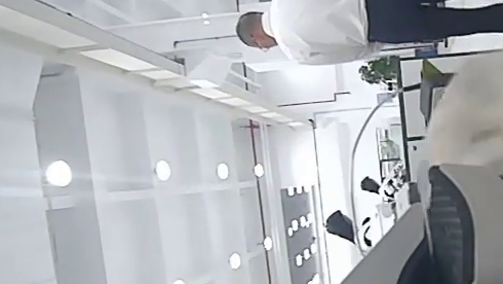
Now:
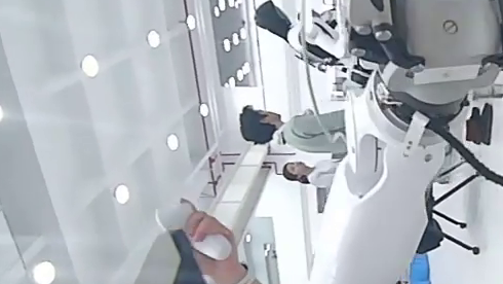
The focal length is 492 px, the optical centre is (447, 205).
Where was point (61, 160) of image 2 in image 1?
out of view
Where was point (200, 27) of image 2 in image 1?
[276, 246]
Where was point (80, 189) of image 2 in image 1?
out of view
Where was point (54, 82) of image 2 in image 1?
out of view
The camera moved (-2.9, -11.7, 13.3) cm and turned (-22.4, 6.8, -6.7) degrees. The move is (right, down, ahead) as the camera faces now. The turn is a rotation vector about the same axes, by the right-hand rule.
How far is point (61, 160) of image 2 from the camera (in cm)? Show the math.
In image 1: out of view, so can't triangulate
Depth ≈ 443.9 cm
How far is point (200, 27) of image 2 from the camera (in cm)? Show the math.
In image 1: (276, 246)
Lens distortion: small
With the camera's turn undone = (276, 246) rotated by (22.4, -6.8, 6.7) degrees = (203, 19)
Parallax in y = 19 − 27 = -8 px, too small to triangulate
Depth ≈ 607.9 cm
